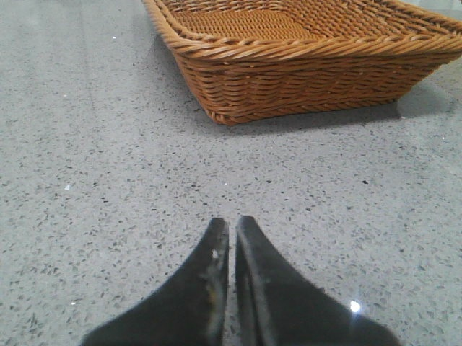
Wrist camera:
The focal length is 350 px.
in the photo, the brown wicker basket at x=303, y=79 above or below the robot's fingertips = above
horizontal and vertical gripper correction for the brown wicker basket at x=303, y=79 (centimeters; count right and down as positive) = [+5.0, -3.8]
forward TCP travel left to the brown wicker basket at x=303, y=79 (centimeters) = 14.2
